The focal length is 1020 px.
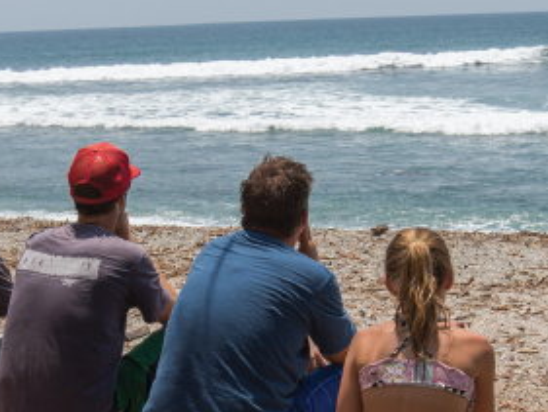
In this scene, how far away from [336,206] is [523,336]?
9014mm

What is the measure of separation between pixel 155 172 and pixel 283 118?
27.5 feet

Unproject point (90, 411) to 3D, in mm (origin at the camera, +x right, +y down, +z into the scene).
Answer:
(-673, 753, 3736)

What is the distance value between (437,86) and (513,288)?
94.6ft

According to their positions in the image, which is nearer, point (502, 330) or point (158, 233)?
point (502, 330)

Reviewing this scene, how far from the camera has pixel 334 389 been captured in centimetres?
376

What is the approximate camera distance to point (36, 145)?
81.8ft

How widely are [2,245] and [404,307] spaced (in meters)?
8.65

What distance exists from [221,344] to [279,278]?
1.00ft

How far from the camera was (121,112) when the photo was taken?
3156cm

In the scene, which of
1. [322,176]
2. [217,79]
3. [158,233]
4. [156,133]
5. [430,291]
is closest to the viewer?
[430,291]

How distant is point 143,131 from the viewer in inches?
1047

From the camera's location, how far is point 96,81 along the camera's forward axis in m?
48.1

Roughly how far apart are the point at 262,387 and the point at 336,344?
1.10 feet

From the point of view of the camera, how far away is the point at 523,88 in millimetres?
34232

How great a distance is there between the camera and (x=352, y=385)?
11.0ft

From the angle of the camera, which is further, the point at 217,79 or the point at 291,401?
the point at 217,79

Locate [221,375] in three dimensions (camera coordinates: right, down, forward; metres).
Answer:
(-0.18, 0.58, 3.45)

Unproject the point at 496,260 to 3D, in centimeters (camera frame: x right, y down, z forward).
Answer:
(211, 52, 961)

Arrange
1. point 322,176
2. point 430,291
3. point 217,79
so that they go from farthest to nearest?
1. point 217,79
2. point 322,176
3. point 430,291

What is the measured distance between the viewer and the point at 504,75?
4148 centimetres

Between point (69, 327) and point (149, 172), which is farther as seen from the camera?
point (149, 172)

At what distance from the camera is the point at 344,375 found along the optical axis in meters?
3.37
